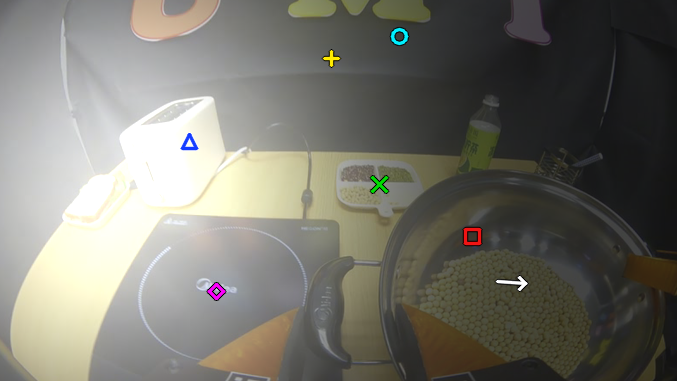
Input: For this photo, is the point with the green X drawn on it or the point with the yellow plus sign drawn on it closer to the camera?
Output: point with the green X drawn on it
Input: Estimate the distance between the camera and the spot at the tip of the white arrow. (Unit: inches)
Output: 7.3
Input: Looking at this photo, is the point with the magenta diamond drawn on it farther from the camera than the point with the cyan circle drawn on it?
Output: no
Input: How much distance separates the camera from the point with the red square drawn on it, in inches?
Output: 8.7
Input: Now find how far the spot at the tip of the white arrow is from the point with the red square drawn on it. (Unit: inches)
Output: 2.9
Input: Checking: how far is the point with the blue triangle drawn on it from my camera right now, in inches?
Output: 16.3
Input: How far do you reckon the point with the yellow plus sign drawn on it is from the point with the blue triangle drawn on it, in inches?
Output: 15.3
